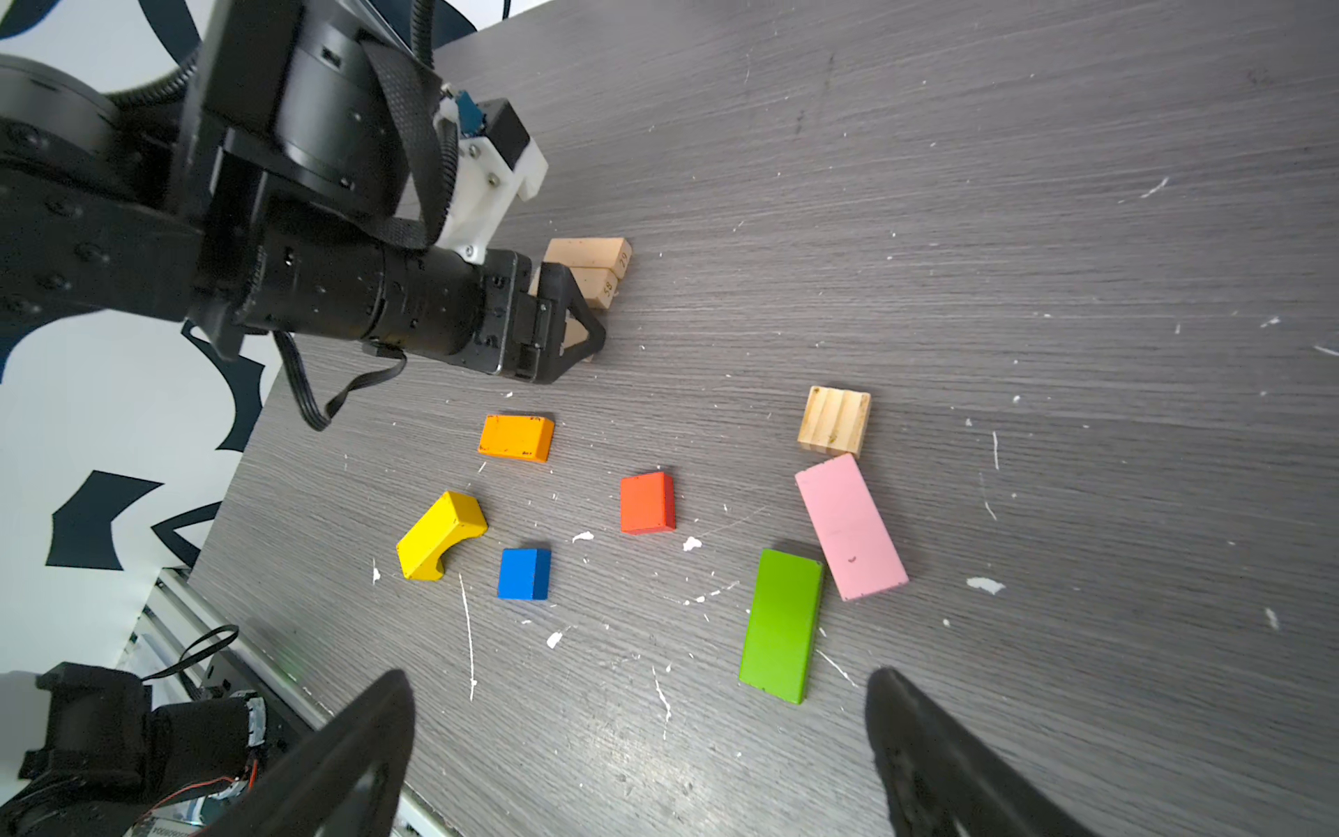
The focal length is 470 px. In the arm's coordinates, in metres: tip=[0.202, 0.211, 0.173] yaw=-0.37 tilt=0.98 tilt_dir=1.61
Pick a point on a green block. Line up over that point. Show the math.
Green block: pixel (778, 643)
Spot straight below the gripper: (801, 655)
Gap right in the image ≈ -0.010 m
Gap up in the image ≈ 0.005 m
Image right, in the arm's axes = (cos(yaw), sin(yaw)) = (cos(-0.37), sin(-0.37)) = (0.932, -0.362)
Image up, in the arm's axes = (-sin(yaw), cos(yaw)) = (0.362, 0.932)
Move = gap right · image right + gap up · image up = -0.010 · (0.932, -0.362) + 0.005 · (0.362, 0.932) = (-0.008, 0.008) m
Target = tip + move = (0.202, 0.211) + (-0.008, 0.008) = (0.194, 0.219) m
Distance to move = √((-0.008)² + 0.008²) = 0.011 m
Lined up to begin with (within 0.02 m)? 0.011 < 0.02, so yes
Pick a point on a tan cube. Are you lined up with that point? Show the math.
Tan cube: pixel (839, 408)
Spot straight below the gripper: (801, 655)
Gap right in the image ≈ 0.033 m
Gap up in the image ≈ 0.106 m
Image right, in the arm's axes = (cos(yaw), sin(yaw)) = (cos(-0.37), sin(-0.37)) = (0.932, -0.362)
Image up, in the arm's axes = (-sin(yaw), cos(yaw)) = (0.362, 0.932)
Move = gap right · image right + gap up · image up = 0.033 · (0.932, -0.362) + 0.106 · (0.362, 0.932) = (0.069, 0.087) m
Target = tip + move = (0.202, 0.211) + (0.069, 0.087) = (0.271, 0.298) m
Distance to move = √(0.069² + 0.087²) = 0.111 m
Lined up (within 0.02 m)? 0.111 ≥ 0.02, so no
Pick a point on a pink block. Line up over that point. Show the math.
Pink block: pixel (862, 559)
Spot straight below the gripper: (801, 655)
Gap right in the image ≈ 0.032 m
Gap up in the image ≈ 0.037 m
Image right, in the arm's axes = (cos(yaw), sin(yaw)) = (cos(-0.37), sin(-0.37)) = (0.932, -0.362)
Image up, in the arm's axes = (-sin(yaw), cos(yaw)) = (0.362, 0.932)
Move = gap right · image right + gap up · image up = 0.032 · (0.932, -0.362) + 0.037 · (0.362, 0.932) = (0.043, 0.023) m
Target = tip + move = (0.202, 0.211) + (0.043, 0.023) = (0.245, 0.234) m
Distance to move = √(0.043² + 0.023²) = 0.049 m
Lined up to begin with (within 0.02 m)? 0.049 ≥ 0.02, so no
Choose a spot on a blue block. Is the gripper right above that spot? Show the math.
Blue block: pixel (523, 579)
Spot straight below the gripper: (801, 655)
Gap right in the image ≈ -0.165 m
Gap up in the image ≈ 0.039 m
Image right, in the arm's axes = (cos(yaw), sin(yaw)) = (cos(-0.37), sin(-0.37)) = (0.932, -0.362)
Image up, in the arm's axes = (-sin(yaw), cos(yaw)) = (0.362, 0.932)
Move = gap right · image right + gap up · image up = -0.165 · (0.932, -0.362) + 0.039 · (0.362, 0.932) = (-0.140, 0.096) m
Target = tip + move = (0.202, 0.211) + (-0.140, 0.096) = (0.062, 0.307) m
Distance to move = √((-0.140)² + 0.096²) = 0.170 m
Lined up (within 0.02 m)? 0.170 ≥ 0.02, so no
